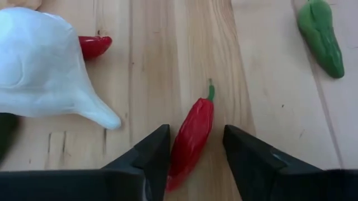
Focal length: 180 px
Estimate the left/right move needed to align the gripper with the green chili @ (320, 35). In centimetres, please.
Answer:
right: 8.0cm
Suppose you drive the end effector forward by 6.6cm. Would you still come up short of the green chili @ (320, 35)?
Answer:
no
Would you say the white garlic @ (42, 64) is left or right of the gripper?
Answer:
left
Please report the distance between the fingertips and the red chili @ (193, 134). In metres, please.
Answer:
about 0.011m
